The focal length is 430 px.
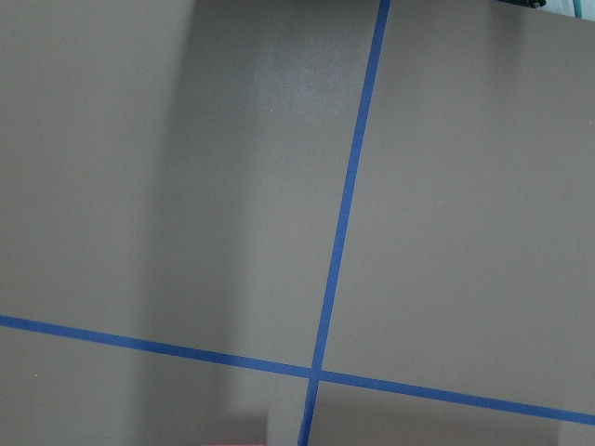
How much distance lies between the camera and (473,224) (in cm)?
42.6

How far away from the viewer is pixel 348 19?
16.74 inches

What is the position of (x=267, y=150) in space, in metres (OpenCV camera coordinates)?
(-0.030, -0.069, 0.420)

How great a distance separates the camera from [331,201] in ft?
1.38

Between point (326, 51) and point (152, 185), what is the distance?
8.47 inches

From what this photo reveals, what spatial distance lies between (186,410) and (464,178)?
35.3 centimetres

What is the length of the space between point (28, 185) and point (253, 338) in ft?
0.86

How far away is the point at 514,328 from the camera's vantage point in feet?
1.40

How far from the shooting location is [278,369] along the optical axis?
41.6 centimetres

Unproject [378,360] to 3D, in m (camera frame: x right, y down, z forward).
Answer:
(0.079, 0.136, 0.420)

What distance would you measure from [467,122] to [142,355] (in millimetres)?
391

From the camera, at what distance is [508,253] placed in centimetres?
42.7

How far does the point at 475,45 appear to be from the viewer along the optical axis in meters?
0.43

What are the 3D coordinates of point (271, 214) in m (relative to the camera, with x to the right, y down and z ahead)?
(-0.026, -0.007, 0.419)

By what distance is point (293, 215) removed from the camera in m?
0.42

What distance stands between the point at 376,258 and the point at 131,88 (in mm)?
291

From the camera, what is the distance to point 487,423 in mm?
422

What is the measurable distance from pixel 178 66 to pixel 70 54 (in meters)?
0.10
